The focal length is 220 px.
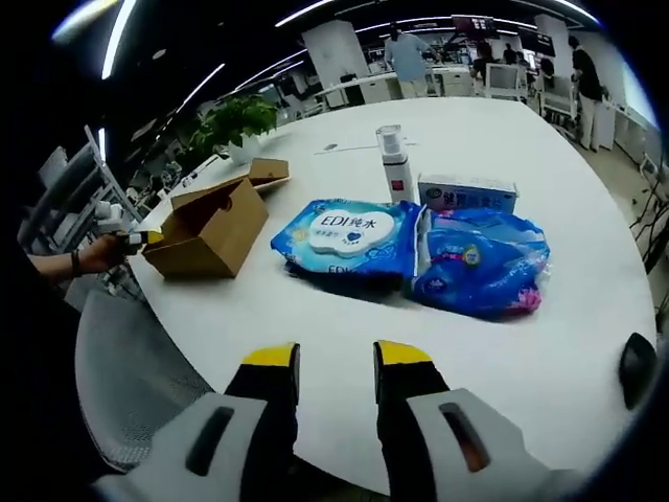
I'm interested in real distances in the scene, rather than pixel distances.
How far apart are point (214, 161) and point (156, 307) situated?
1.29 meters

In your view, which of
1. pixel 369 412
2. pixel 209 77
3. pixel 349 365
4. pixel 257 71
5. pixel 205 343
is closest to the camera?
pixel 369 412

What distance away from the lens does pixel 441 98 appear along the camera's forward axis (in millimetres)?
713

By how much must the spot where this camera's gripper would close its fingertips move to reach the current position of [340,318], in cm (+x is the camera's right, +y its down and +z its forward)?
(-0.6, 1.9, 9.4)

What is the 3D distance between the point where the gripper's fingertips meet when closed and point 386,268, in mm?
86

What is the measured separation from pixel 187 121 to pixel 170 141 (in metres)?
0.72

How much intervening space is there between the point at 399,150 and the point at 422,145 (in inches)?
10.50

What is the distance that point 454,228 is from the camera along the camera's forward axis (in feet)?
0.58

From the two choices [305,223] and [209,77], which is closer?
[305,223]

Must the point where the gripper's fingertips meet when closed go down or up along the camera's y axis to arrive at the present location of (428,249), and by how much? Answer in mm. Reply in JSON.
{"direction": "up", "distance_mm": 54}

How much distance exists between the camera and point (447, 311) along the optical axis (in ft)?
0.61

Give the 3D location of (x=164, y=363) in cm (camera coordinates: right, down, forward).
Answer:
(-126.6, 86.1, 109.6)

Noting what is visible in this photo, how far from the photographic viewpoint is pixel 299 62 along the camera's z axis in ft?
14.07

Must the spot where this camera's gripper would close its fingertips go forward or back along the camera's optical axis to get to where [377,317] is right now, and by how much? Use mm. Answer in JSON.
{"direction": "forward", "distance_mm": 81}

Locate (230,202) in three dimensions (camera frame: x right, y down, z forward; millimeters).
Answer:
(-174, -75, 332)

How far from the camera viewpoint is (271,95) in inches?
189.40

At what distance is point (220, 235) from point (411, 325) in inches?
11.37

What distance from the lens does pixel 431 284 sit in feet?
0.60

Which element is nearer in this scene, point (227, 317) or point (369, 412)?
point (369, 412)

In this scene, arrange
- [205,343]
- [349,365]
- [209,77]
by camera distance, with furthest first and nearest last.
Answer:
[209,77] → [205,343] → [349,365]

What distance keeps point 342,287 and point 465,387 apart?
0.17 metres

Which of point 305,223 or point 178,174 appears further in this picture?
point 178,174

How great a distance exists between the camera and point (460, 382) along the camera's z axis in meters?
0.14

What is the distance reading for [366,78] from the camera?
259.1 centimetres

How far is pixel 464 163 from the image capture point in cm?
33.6

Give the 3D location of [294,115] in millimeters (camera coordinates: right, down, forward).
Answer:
(-790, -2528, 3645)

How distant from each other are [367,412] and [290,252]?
0.649 ft
